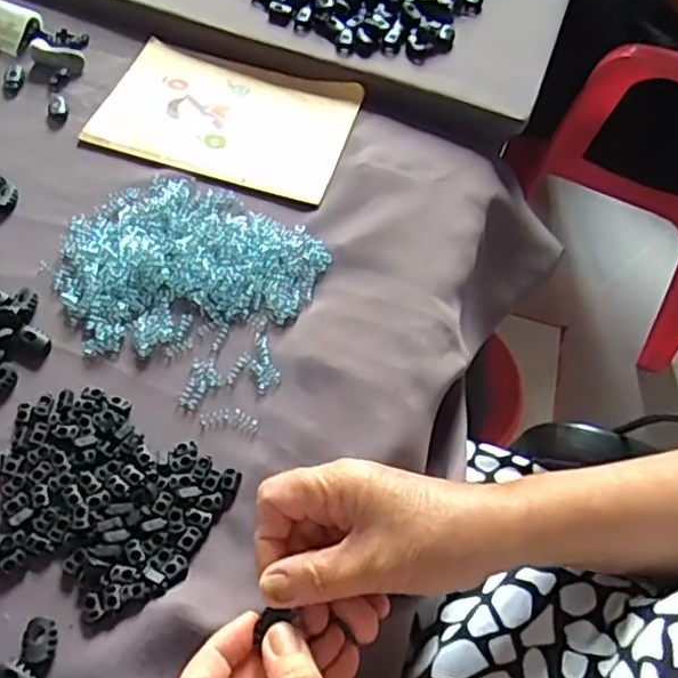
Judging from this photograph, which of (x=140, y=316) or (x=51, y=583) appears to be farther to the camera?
(x=140, y=316)

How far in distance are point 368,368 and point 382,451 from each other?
2.17 inches

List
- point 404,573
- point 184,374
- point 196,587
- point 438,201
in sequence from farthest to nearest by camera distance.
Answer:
point 438,201
point 184,374
point 196,587
point 404,573

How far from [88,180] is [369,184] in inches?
8.82

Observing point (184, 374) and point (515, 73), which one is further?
point (515, 73)

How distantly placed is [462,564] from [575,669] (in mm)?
82

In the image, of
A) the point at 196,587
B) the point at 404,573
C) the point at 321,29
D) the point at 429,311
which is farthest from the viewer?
the point at 321,29

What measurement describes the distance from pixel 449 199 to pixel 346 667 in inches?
13.99

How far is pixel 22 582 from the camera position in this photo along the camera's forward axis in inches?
15.27

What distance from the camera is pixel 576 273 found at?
1295mm

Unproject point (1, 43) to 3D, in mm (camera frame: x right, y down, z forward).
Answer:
(-313, -273, 618)

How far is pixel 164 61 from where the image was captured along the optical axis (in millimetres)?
630

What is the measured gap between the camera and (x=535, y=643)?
389mm

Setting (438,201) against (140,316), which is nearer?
(140,316)

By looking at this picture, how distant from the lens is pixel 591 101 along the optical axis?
2.720 ft

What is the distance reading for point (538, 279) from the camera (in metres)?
0.648

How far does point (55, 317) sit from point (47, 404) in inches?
2.68

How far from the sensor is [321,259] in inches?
20.45

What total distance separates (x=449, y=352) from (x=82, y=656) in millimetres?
295

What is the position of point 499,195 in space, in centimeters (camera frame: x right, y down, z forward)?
(13.3, -12.1, 59.7)

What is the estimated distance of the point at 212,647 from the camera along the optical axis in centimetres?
34.6

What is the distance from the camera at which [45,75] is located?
601 millimetres

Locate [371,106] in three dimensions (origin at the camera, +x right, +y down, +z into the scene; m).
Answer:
(0.029, -0.207, 0.620)
